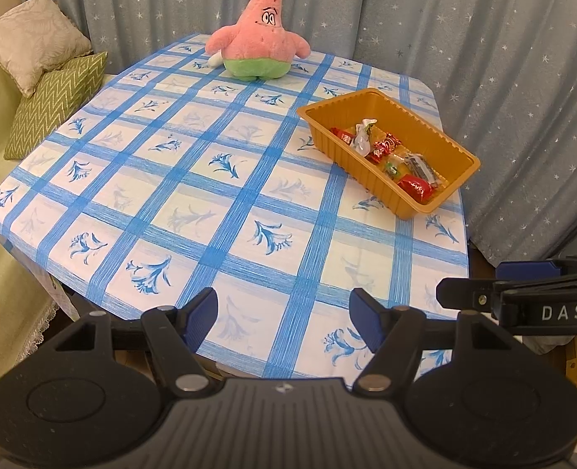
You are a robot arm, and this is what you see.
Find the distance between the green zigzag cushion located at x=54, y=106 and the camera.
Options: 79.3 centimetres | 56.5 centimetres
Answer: 79.3 centimetres
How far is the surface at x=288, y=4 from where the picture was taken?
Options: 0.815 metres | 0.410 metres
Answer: 0.815 metres
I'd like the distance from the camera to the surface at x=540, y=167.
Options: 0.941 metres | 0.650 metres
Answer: 0.941 metres
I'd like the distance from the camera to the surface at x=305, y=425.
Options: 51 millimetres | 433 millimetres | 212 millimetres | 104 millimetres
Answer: 51 millimetres
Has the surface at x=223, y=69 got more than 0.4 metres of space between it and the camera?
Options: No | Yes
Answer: Yes
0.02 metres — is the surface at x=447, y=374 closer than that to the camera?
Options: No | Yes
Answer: No
